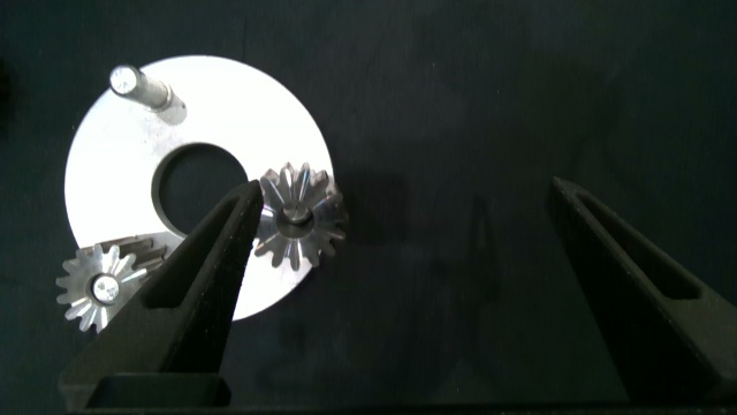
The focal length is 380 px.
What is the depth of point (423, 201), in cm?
20.3
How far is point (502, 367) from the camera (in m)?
0.210
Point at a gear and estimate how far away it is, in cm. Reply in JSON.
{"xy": [303, 213], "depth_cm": 15.7}
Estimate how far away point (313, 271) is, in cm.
20.4
